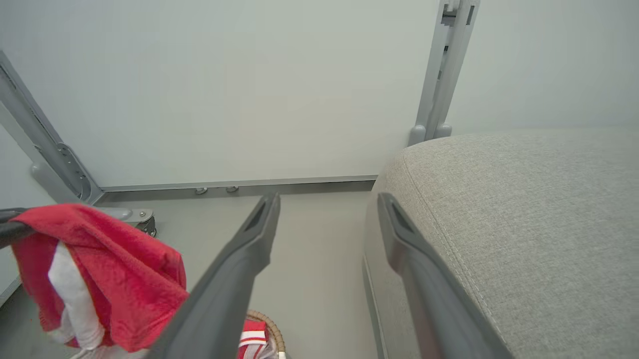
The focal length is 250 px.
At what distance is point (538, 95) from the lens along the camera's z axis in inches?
23.43

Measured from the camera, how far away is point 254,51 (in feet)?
1.720

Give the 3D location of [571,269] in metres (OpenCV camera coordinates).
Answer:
(0.199, 0.071, 0.182)

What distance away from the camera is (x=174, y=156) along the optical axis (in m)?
0.680

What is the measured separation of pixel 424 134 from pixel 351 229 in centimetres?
32.2

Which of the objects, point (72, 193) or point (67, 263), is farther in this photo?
point (72, 193)

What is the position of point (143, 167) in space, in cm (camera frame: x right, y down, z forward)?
(-51.3, -3.2, 70.0)

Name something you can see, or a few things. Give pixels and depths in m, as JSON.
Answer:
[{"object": "seat", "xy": [523, 210], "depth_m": 0.235}, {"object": "raised clothing", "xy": [100, 269], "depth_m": 0.200}, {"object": "grey upright post", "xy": [444, 70], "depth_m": 0.562}]

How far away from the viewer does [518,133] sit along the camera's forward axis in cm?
36.0

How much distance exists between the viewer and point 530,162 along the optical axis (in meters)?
0.289

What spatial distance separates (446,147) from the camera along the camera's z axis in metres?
0.347

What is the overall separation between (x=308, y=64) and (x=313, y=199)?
398 mm

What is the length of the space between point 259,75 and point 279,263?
0.451m

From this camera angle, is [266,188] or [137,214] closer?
[137,214]

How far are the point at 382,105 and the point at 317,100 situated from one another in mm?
162

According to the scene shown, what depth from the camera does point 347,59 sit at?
1.777ft

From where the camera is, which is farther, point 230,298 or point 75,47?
point 75,47

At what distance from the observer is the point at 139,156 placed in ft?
2.218
